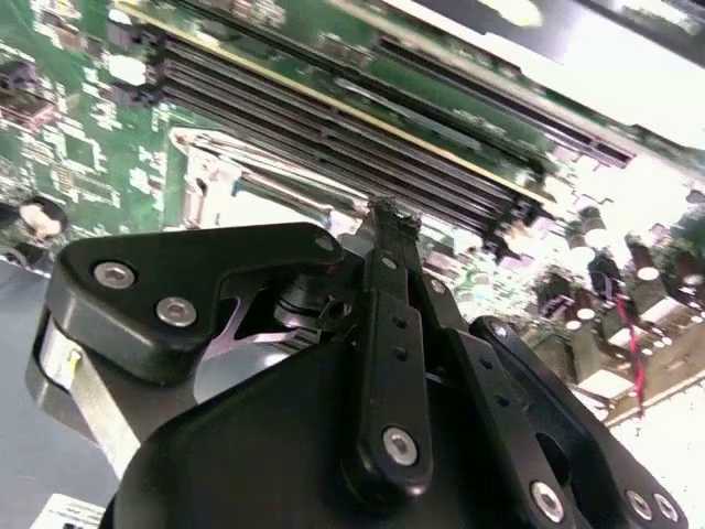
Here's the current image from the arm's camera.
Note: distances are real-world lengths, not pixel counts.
Prompt: What distance is there between pixel (472, 333) and pixel (322, 104)? Reply in plain English.
Response: Approximately 9.1 centimetres.

Prompt: Estimate how far from the lens pixel (472, 333) is. Reply in plain English.
Response: It's 11.9 centimetres away.

Prompt: I'd like to know the distance between pixel (127, 152) and pixel (147, 152). Reply in plain English.
Response: About 1.0 centimetres.

Prompt: Estimate the depth separation of pixel (127, 152) relative to pixel (554, 449). Reply in plain English.
Response: Estimated 9.0 centimetres.

Prompt: Give the depth of pixel (147, 152) relative to the camera. Reply in plain English.
Response: Looks like 18.3 centimetres.

